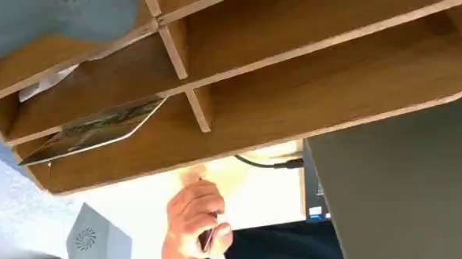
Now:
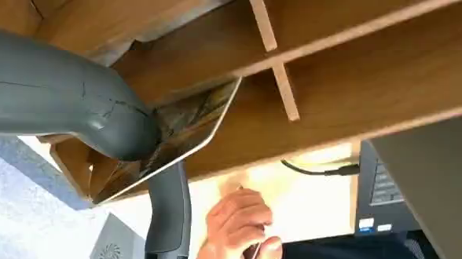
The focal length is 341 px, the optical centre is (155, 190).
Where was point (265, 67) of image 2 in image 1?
[179, 91]
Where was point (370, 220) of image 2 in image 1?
[318, 208]
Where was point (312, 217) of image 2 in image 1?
[268, 204]
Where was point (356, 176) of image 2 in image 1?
[302, 169]
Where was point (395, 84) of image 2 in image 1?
[281, 107]
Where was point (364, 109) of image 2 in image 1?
[257, 126]
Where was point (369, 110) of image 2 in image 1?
[260, 127]
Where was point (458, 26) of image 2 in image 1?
[328, 63]
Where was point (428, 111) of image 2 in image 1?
[298, 130]
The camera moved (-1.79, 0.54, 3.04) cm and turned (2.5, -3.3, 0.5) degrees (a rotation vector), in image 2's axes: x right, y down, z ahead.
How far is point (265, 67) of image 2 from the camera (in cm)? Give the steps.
Match in image 1: (179, 91)
Lens distortion: small
Without the rotation = (179, 91) rotated by (-2.5, 3.3, -0.5) degrees = (198, 106)
Disparity in x = 198 - 265 = -67 px
Pixels from centre = 198 - 155 = 43 px
Depth = (focal length · move right - pixels from centre · move ahead) / disparity = (341 · (-1.79) - 43 · 3.04) / (-67) = (-610.39 - 130.72) / (-67) = -741.11 / (-67) = 11.1 cm
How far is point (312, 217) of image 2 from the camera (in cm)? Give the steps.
Match in image 1: (268, 204)
Lens distortion: small
Without the rotation = (268, 204) rotated by (-2.5, 3.3, -0.5) degrees = (291, 218)
Disparity in x = 291 - 312 = -21 px
Pixels from centre = 291 - 155 = 136 px
Depth = (focal length · move right - pixels from centre · move ahead) / disparity = (341 · (-1.79) - 136 · 3.04) / (-21) = (-610.39 - 413.44) / (-21) = -1023.83 / (-21) = 48.8 cm
